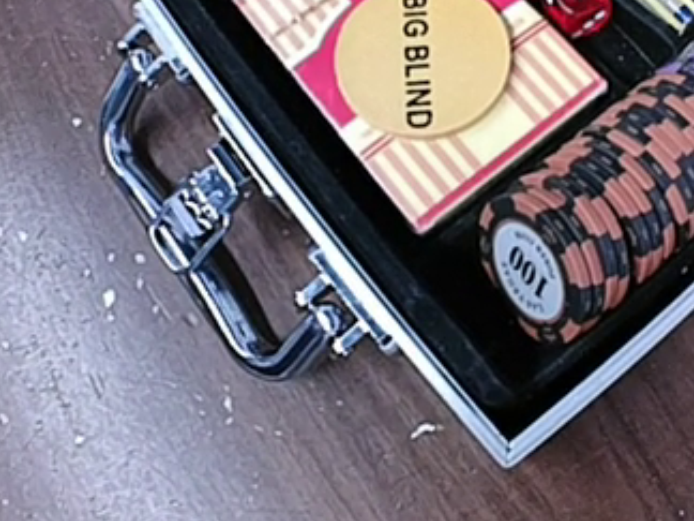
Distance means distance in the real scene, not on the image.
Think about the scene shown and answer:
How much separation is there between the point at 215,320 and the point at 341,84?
74 millimetres

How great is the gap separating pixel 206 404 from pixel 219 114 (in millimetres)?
82

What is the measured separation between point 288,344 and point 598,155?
9.1 centimetres

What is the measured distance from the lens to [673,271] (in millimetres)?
167

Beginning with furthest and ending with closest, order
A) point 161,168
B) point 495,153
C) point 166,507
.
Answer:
point 161,168 > point 166,507 > point 495,153

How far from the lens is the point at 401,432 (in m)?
0.196

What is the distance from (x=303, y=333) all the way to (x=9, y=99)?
5.70 inches

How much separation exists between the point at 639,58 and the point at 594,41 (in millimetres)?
15

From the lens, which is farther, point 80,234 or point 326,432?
point 80,234

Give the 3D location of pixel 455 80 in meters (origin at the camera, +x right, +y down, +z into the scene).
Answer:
(0.028, -0.047, 0.183)

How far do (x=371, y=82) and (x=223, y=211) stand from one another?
0.169 feet

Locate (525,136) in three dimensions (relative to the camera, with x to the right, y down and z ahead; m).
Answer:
(0.046, -0.032, 0.181)

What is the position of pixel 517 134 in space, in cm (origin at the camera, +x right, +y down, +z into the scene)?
(4.4, -3.2, 18.1)

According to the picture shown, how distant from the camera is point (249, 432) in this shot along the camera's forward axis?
203 mm

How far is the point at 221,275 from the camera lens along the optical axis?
0.207 metres

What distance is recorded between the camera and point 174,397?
0.208m

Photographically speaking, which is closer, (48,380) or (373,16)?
(373,16)

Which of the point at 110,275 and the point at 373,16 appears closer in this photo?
the point at 373,16

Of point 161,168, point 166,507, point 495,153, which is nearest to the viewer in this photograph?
point 495,153

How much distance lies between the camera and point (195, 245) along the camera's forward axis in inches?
7.78

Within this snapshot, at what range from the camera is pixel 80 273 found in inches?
8.68

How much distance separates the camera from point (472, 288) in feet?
0.609

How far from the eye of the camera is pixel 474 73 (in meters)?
0.183
